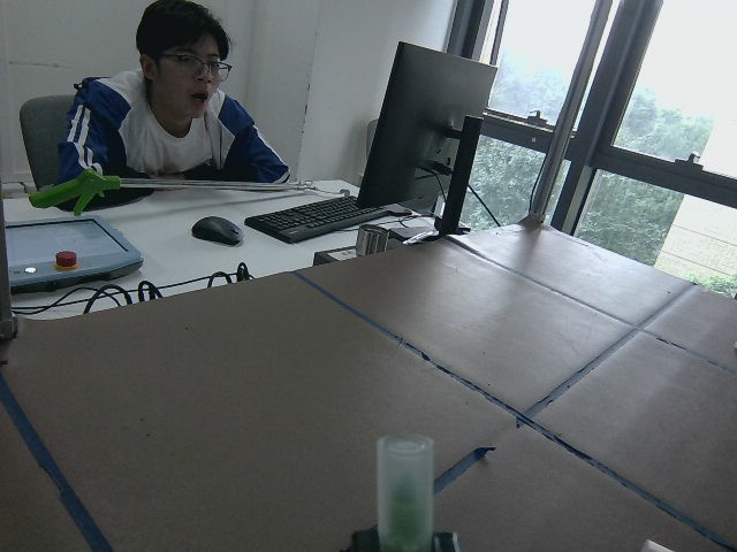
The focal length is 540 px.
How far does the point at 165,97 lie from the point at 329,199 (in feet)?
1.620

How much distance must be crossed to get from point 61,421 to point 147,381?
0.084 meters

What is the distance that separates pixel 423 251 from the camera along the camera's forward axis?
3.319 feet

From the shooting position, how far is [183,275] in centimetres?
94.2

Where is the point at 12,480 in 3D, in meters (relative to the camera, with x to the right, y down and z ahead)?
(-0.258, 0.146, 0.385)

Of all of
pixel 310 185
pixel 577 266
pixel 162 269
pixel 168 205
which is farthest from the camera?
pixel 310 185

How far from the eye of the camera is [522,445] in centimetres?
53.4

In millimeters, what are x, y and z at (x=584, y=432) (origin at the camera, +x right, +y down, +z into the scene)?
(231, 165, 575)

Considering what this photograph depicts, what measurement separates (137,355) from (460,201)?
84.8 cm

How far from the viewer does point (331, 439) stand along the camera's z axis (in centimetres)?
49.0

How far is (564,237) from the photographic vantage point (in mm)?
1298

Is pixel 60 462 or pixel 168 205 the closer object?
pixel 60 462

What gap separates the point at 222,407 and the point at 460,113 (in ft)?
3.139

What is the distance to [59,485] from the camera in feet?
1.275

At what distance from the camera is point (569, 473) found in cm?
51.0

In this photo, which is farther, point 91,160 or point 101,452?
point 91,160

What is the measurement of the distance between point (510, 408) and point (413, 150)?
26.72 inches

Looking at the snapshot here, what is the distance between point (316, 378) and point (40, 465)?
25.7cm

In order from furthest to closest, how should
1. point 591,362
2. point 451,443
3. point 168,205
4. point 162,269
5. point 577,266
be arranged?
point 168,205, point 577,266, point 162,269, point 591,362, point 451,443

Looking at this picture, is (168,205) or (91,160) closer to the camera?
(91,160)

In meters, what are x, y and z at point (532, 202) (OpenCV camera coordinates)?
(0.404, -0.189, 1.325)

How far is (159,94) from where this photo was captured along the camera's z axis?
1264 millimetres

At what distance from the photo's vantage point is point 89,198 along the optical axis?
3.515 ft
